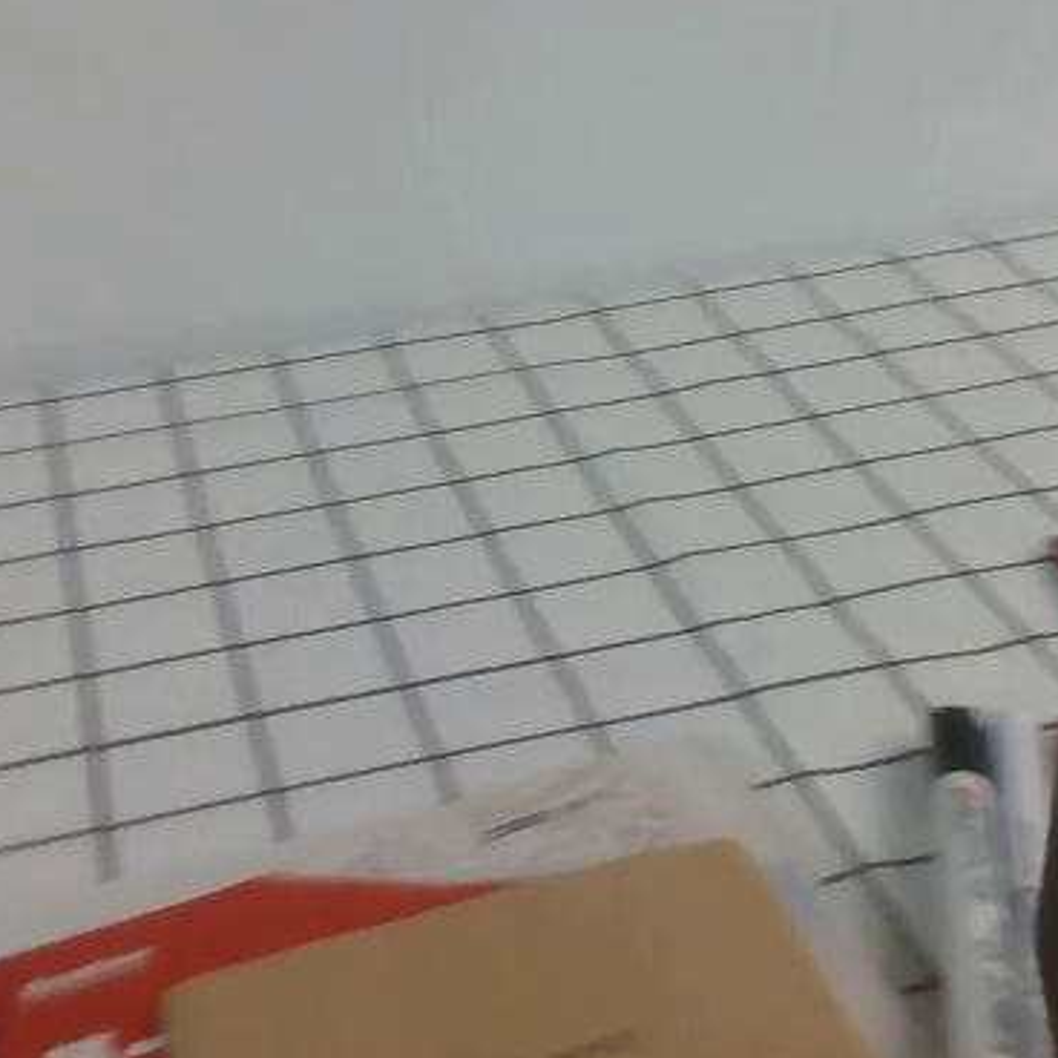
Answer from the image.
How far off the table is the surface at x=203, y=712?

0.000 m

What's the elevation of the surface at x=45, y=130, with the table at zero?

0.111 m

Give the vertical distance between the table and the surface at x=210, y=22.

0.144 m

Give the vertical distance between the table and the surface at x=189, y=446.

0.000 m

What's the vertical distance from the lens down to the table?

0.325 m

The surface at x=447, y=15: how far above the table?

0.134 m

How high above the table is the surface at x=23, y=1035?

0.025 m

